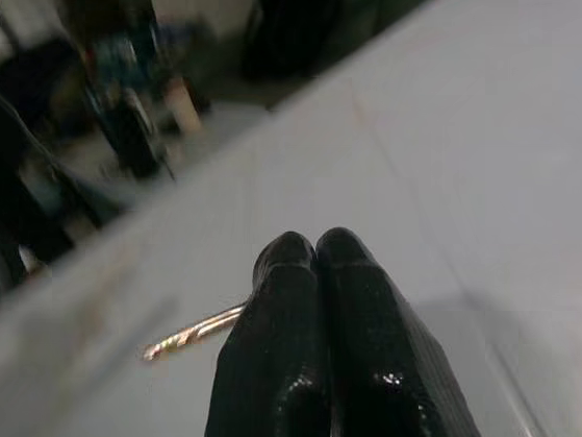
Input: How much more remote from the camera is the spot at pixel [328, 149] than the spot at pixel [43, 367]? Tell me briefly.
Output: 121 mm behind.
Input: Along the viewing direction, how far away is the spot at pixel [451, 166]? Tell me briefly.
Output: That's 291 mm.
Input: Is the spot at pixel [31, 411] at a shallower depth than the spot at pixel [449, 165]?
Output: yes
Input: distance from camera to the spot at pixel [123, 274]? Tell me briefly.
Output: 302 mm or so.
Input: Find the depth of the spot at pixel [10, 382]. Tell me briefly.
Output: The spot at pixel [10, 382] sits about 243 mm away.
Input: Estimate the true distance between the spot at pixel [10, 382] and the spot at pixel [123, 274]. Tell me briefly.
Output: About 91 mm, straight-line.
